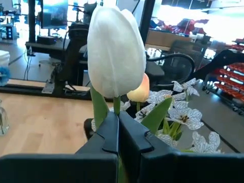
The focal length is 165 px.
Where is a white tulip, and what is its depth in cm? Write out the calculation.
Pixel: (114, 45)
Edges: (87, 52), (144, 50)
Size in the image = sqrt((144 - 87)**2 + (52 - 50)**2) = 57 px
Real size ~ 3.6 cm
Depth = focal length * real size / size in the image = 165 * 3.6 / 57 = 10.4 cm
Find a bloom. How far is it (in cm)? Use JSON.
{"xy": [116, 56], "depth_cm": 9.7}
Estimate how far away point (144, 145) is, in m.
0.063
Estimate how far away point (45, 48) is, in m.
1.333
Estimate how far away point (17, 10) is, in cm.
467.0
